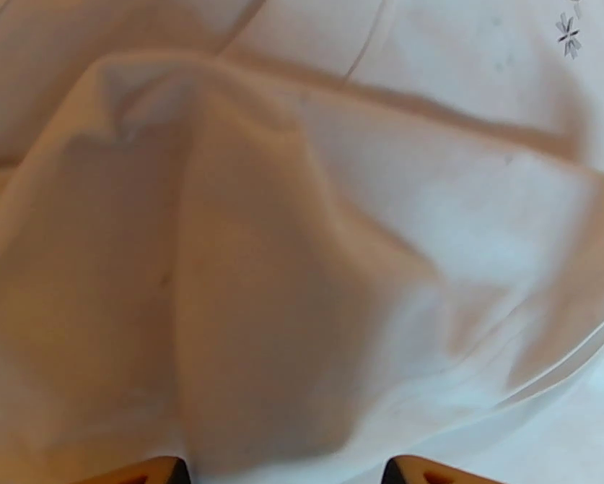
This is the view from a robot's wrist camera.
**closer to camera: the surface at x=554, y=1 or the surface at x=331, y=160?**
surface at x=331, y=160

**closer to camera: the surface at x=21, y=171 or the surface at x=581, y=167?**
surface at x=21, y=171

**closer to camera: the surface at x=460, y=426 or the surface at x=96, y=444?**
surface at x=96, y=444

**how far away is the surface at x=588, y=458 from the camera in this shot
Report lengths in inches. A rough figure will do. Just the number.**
8

